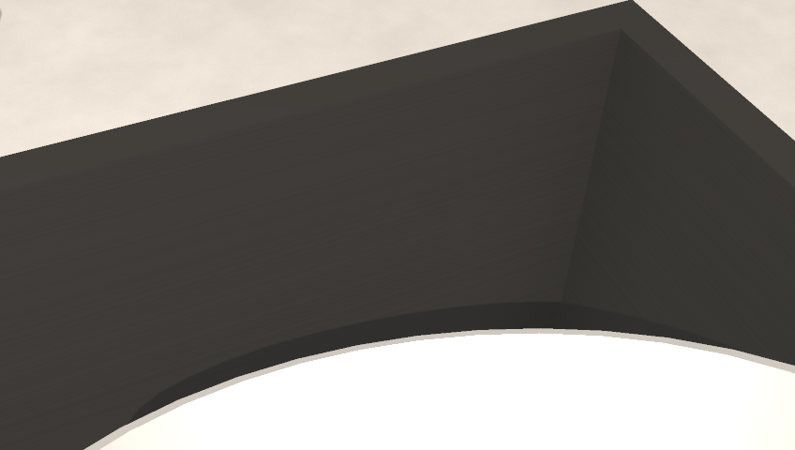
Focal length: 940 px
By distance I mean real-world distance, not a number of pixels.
the spot at pixel (432, 341) distance from the spot at pixel (305, 108): 2.4 in
the spot at pixel (605, 105) depth from viewpoint: 10.2 in
estimated depth of the spot at pixel (317, 235): 9.6 in
depth separation the spot at pixel (536, 347) to the spot at pixel (352, 337): 2.9 in
depth reading for the spot at pixel (305, 108): 8.5 in
camera range to the spot at pixel (733, 444): 7.2 in
the spot at pixel (536, 347) distance from the spot at pixel (605, 105): 3.3 in
